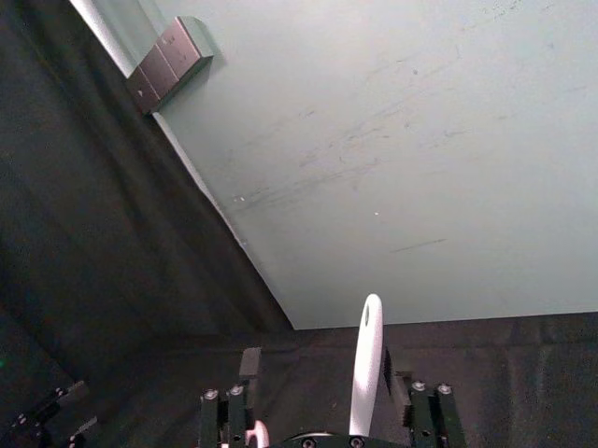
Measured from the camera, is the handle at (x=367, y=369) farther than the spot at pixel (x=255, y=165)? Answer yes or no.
no
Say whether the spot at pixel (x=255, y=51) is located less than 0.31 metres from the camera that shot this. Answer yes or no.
no
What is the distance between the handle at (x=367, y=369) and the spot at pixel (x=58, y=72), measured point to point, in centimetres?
99.0 centimetres
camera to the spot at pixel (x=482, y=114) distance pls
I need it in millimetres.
572 millimetres
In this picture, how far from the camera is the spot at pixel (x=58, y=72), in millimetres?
847 millimetres
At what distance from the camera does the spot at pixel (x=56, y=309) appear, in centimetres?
83.1 centimetres
